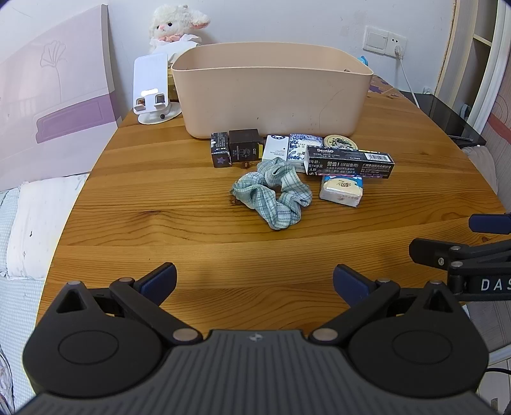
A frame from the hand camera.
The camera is 8 in above the tabletop.
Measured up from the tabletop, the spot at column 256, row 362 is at 5 in.
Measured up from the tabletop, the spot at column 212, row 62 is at 3 in.
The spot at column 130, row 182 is 0 in above the tabletop.
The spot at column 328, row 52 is 4 in above the tabletop.
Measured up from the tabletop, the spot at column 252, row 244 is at 0 in.
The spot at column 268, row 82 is 4 in above the tabletop.
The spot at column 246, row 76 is 4 in above the tabletop.
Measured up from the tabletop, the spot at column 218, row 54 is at 4 in.
